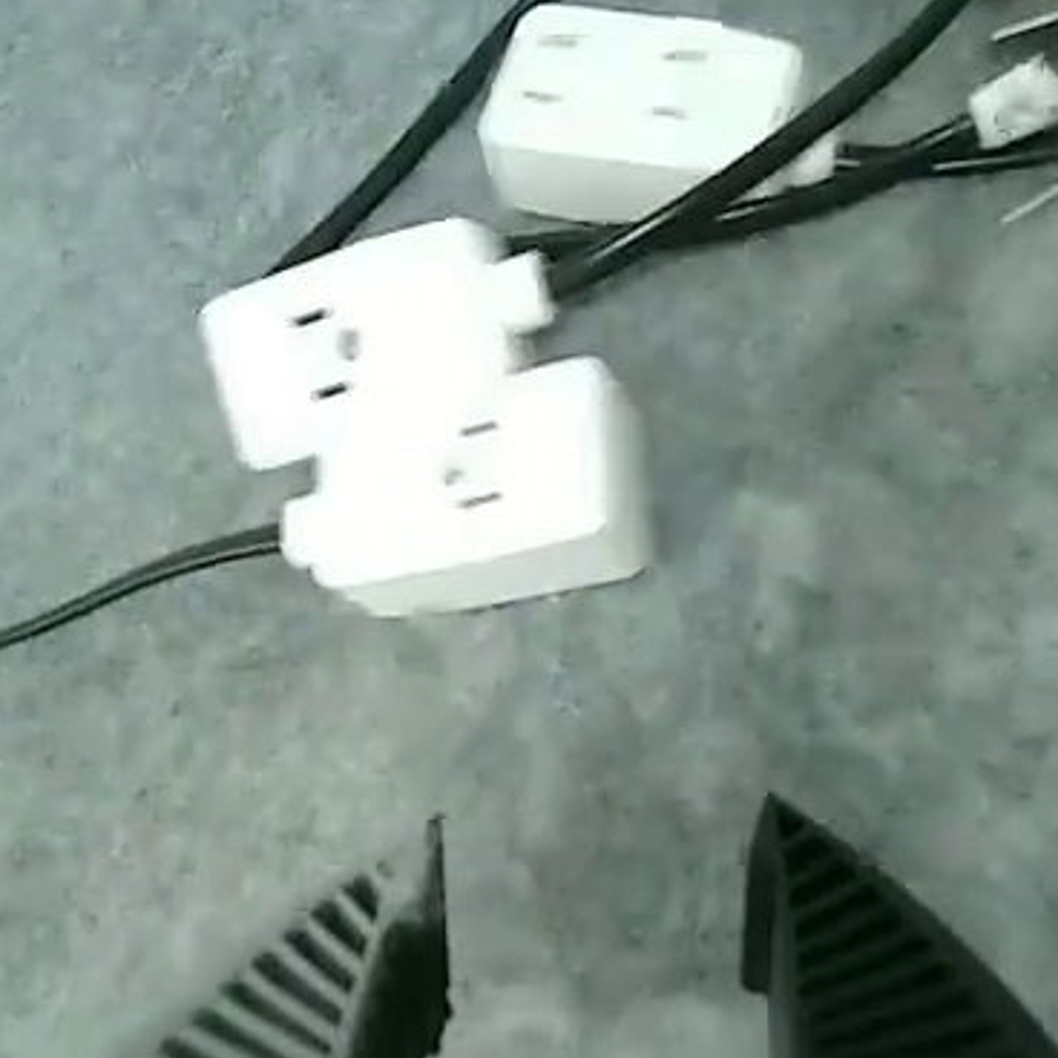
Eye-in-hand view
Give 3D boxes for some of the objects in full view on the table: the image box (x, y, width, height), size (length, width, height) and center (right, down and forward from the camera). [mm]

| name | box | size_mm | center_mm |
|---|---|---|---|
| white power plug | [285, 359, 368, 259] | [58, 31, 22] | [-10, -2, 206] |
| white power plug | [201, 218, 351, 254] | [58, 30, 27] | [-21, -27, 222] |
| white power plug | [477, 3, 325, 218] | [48, 31, 25] | [21, -67, 225] |

